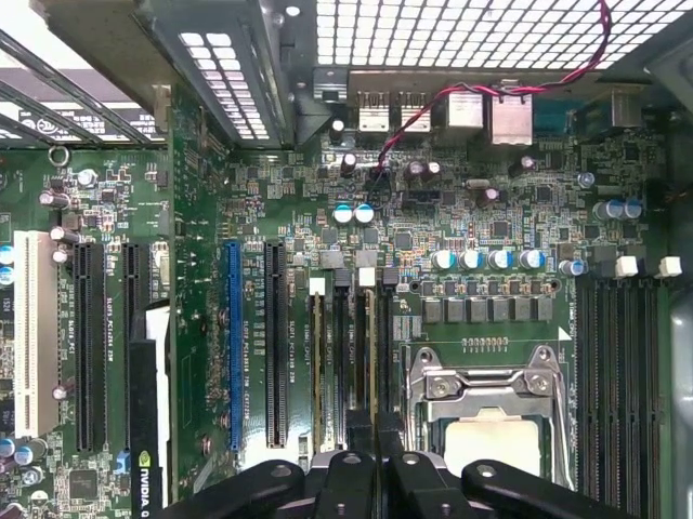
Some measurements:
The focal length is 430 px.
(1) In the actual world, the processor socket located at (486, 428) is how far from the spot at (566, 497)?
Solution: That's roughly 11.2 cm.
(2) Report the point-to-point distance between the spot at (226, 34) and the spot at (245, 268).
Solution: About 11.1 cm, straight-line.
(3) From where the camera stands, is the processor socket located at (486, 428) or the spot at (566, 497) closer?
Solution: I'd say the spot at (566, 497).
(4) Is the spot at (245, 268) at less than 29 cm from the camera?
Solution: yes
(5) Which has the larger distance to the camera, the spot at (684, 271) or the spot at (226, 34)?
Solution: The more distant is the spot at (684, 271).
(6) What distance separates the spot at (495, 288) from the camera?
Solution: Depth: 19.8 cm.
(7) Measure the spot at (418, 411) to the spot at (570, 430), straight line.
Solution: Around 7.4 cm.
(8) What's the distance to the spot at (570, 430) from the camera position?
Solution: The depth is 20.0 cm.
